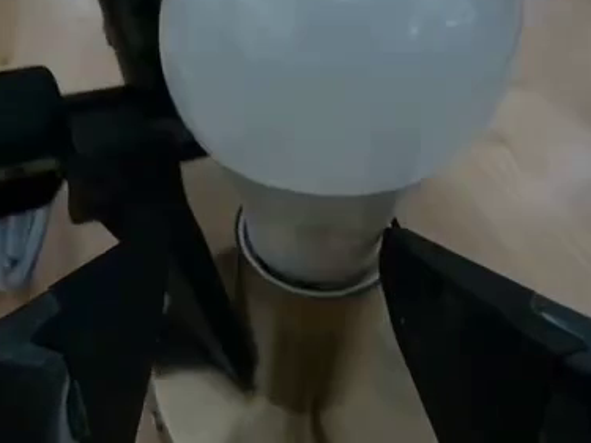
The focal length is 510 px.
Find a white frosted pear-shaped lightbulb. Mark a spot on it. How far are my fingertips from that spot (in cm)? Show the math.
Where the fingertips would meet: at (274, 250), depth ≈ 10.9 cm
White frosted pear-shaped lightbulb: at (339, 18), depth ≈ 7.5 cm
Forward = object depth - fingertip depth = 7.5 - 10.9 = -3.4 cm
Right of the fingertips ≈ 0.6 cm
Down from the fingertips ≈ -4.0 cm
Straight-line distance = √(forward² + right² + down²) = √((-3.4)² + 0.6² + (-4.0)²) = 5.3 cm
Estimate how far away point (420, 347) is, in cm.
8.7
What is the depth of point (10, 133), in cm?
13.0
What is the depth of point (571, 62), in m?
0.313
